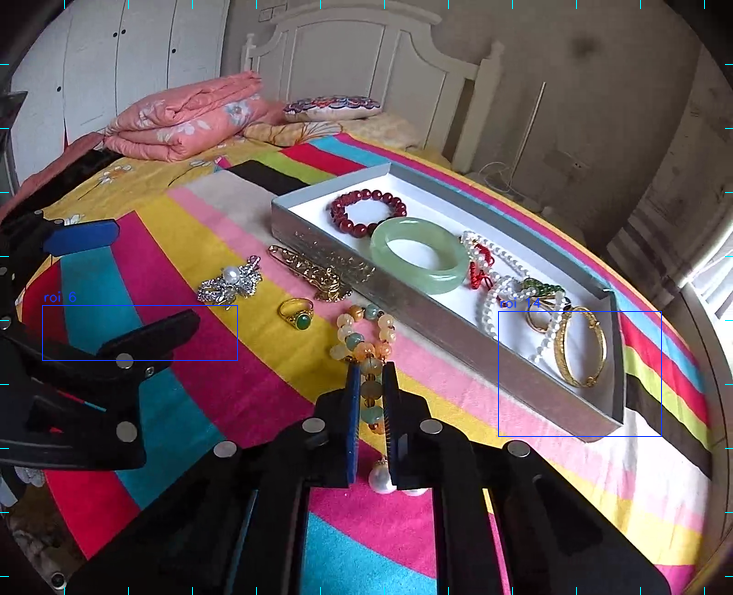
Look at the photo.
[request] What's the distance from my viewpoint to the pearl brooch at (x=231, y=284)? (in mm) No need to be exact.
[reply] 166
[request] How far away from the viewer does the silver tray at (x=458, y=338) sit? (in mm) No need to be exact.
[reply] 155
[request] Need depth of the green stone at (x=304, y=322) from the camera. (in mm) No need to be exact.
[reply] 160
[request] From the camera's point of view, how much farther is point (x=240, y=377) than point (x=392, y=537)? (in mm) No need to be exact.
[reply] 42
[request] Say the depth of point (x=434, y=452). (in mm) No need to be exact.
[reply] 69
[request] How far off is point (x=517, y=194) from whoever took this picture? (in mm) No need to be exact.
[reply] 883
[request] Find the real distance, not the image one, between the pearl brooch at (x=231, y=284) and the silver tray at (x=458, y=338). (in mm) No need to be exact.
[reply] 143
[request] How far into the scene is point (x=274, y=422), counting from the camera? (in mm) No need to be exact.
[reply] 123
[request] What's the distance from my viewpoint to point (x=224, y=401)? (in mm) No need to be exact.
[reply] 123
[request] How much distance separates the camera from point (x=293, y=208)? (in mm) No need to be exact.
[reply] 217
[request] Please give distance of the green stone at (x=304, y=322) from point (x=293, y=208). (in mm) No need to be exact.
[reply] 109
